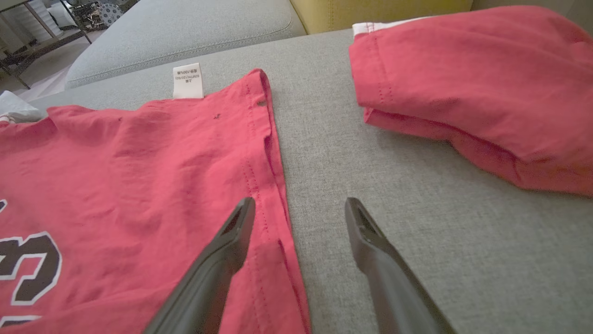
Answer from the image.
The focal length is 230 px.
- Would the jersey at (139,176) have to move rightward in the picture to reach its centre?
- yes
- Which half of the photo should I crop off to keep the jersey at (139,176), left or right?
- right
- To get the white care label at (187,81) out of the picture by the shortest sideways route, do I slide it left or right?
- left
